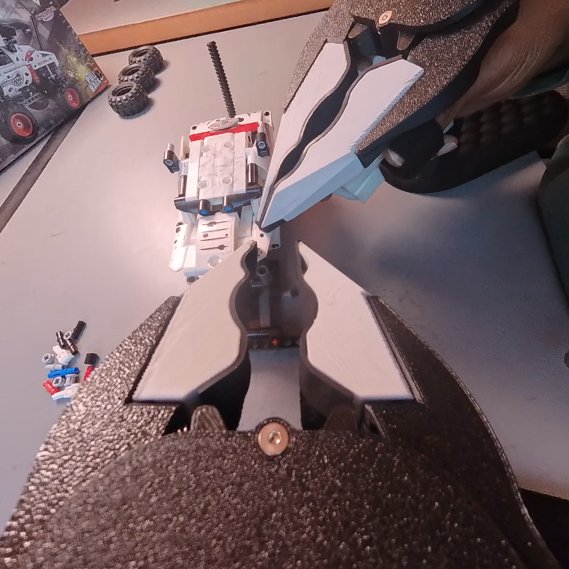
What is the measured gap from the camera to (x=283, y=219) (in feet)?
0.49

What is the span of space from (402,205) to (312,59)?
0.470 ft

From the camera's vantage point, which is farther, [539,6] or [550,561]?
[539,6]

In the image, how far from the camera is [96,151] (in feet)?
1.17

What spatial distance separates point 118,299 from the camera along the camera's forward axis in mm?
242

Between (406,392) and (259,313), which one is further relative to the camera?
(259,313)

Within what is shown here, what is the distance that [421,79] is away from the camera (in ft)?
0.34

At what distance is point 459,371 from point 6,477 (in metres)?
0.32

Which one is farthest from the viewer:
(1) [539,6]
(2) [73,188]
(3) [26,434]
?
(2) [73,188]

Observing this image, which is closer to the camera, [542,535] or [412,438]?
[412,438]

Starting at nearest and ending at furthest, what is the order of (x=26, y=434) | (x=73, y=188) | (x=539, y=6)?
1. (x=539, y=6)
2. (x=26, y=434)
3. (x=73, y=188)

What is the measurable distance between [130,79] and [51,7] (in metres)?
0.12

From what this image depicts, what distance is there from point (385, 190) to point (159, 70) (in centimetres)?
46.1

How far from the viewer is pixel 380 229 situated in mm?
229

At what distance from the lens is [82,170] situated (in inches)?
13.44

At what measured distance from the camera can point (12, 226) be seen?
0.31 m

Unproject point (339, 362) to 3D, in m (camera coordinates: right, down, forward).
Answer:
(0.015, 0.021, 0.074)

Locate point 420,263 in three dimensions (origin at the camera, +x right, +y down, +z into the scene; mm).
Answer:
(109, -18, 210)

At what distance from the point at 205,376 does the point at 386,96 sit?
13.3 cm

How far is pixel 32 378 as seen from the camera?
0.22 metres

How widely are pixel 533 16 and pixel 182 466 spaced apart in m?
0.22

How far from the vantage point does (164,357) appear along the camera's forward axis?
2.90 inches

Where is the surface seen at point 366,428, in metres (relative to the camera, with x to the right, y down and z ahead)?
(0.020, 0.034, 0.065)
